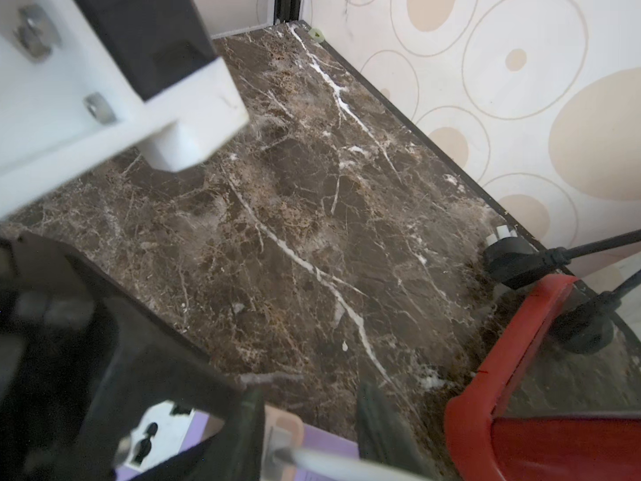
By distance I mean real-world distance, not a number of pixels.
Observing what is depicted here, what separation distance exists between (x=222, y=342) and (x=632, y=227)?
37.2 centimetres

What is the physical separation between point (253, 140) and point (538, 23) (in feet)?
0.915

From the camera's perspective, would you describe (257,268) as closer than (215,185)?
Yes

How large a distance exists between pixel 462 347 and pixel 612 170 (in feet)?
0.680

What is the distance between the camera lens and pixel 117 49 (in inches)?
2.50

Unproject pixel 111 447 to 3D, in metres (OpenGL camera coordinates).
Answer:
(-0.043, -0.040, -0.061)

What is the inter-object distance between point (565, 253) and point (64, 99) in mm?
292

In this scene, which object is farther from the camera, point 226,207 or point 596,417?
point 226,207

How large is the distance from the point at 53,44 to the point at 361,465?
4.29 inches

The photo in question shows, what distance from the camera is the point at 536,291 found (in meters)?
0.246

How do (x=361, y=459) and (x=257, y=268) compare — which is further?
(x=257, y=268)

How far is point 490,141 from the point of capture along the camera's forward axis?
0.338m

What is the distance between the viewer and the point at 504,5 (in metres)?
0.278

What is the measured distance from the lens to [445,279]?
268mm

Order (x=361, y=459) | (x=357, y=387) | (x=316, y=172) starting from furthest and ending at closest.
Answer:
(x=316, y=172)
(x=357, y=387)
(x=361, y=459)

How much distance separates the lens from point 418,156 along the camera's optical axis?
1.103ft

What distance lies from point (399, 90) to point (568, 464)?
0.377 meters

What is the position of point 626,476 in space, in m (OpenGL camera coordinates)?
(0.112, -0.081, -0.116)

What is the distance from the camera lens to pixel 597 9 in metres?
0.237

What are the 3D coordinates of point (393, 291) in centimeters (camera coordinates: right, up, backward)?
(6.1, -3.9, -25.1)

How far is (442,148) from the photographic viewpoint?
0.380 m

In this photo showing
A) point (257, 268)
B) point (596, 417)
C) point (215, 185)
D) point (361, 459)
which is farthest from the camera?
point (215, 185)

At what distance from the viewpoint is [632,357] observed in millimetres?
265
